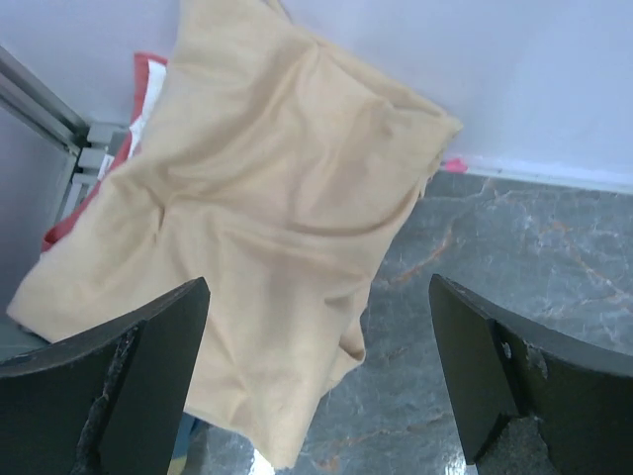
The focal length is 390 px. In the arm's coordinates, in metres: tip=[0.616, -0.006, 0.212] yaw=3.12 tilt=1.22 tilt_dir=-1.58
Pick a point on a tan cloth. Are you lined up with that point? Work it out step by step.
Tan cloth: pixel (287, 160)
Where the gripper would land if it went straight down: (323, 320)
Error right in the image ≈ -0.023 m
Error up in the image ≈ 0.100 m
Image right, in the arm's axes = (cos(yaw), sin(yaw)) = (cos(3.12), sin(3.12)) = (-1.000, 0.022)
Image up, in the arm's axes = (-sin(yaw), cos(yaw)) = (-0.022, -1.000)
Move = error right × image right + error up × image up = -0.023 × (-1.000, 0.022) + 0.100 × (-0.022, -1.000) = (0.021, -0.101) m
Target = tip + move = (0.616, -0.006) + (0.021, -0.101) = (0.637, -0.107) m
Distance to move = √(0.021² + (-0.101)²) = 0.103 m
Lined up (within 0.02 m)? 0.103 ≥ 0.02, so no
